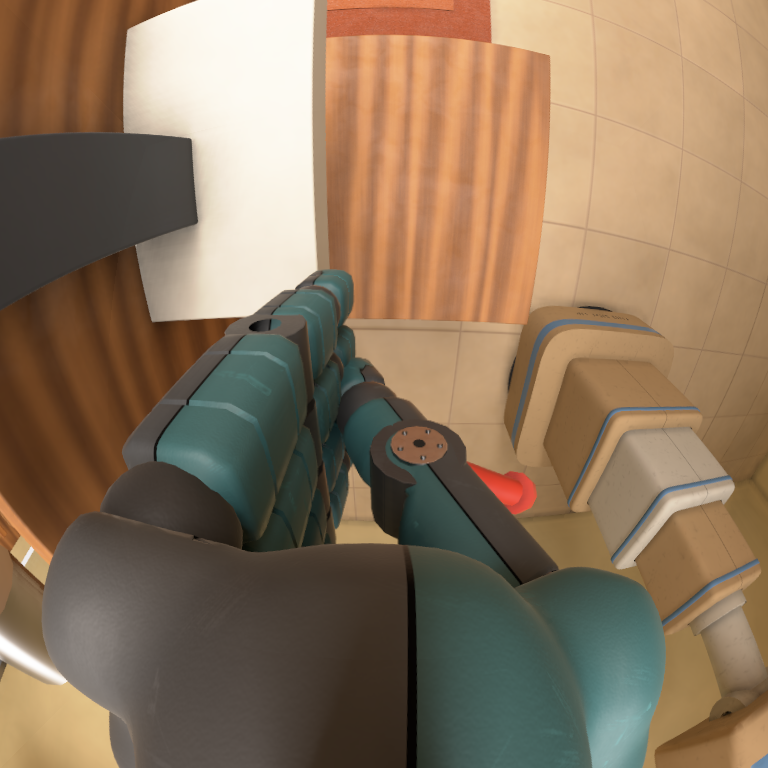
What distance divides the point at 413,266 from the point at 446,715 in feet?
1.702

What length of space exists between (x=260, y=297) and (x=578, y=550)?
1.733 m

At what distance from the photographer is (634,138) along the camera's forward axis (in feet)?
2.217

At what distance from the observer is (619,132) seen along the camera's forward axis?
26.60 inches

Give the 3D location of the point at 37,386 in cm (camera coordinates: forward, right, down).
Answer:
(12.3, -18.5, 0.1)

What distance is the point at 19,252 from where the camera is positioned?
0.068 metres

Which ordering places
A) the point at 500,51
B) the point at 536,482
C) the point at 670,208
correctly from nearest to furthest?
the point at 500,51 < the point at 670,208 < the point at 536,482

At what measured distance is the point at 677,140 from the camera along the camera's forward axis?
64.2 centimetres

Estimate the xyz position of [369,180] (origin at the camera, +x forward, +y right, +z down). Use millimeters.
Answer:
(429, -20, -281)

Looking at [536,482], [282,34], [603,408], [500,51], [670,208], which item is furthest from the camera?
[536,482]

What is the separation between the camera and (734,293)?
2.901 ft

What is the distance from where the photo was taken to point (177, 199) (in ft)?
0.537

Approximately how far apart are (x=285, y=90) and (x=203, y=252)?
4.67 inches

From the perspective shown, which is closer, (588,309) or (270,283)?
(270,283)

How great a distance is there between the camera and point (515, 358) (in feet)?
3.523

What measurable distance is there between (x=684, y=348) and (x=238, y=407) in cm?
156.9

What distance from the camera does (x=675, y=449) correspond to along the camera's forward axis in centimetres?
58.5

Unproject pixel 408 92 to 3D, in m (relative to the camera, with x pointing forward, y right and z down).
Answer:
(0.358, 0.033, -0.391)

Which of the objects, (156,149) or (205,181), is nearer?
(156,149)

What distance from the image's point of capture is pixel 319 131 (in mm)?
182

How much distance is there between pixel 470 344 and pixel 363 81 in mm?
834

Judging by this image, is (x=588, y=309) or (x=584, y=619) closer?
(x=584, y=619)

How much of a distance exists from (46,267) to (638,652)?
18.8 centimetres
